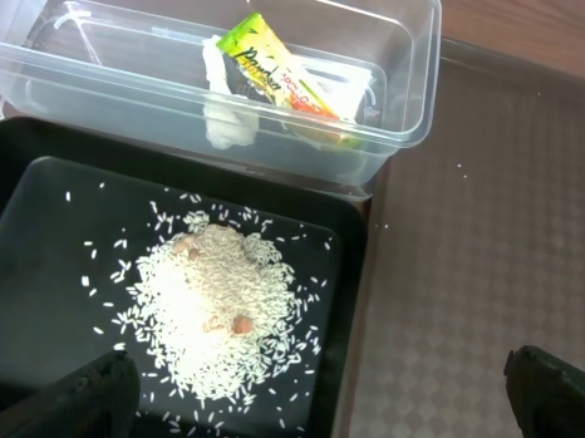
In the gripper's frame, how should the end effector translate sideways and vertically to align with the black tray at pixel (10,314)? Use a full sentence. To line the gripper up with the black tray at pixel (10,314) in its own frame, it should move 208 millimetres left and 101 millimetres down.
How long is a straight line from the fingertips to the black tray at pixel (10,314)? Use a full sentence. Right now, the black tray at pixel (10,314) is 274 millimetres from the gripper tips.
